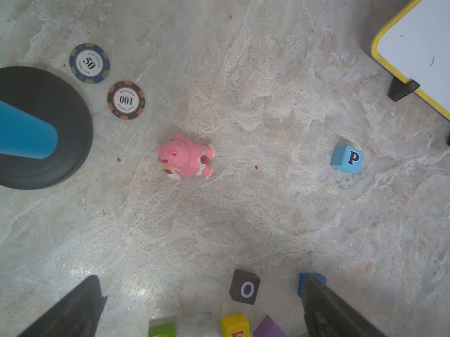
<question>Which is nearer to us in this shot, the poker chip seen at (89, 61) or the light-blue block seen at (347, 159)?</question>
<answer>the poker chip</answer>
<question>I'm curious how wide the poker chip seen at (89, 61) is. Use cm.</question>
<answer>approx. 3.9 cm</answer>
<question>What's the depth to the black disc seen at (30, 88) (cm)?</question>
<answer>approx. 20.1 cm</answer>
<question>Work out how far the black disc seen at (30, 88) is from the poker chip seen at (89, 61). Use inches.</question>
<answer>approx. 2.4 in</answer>
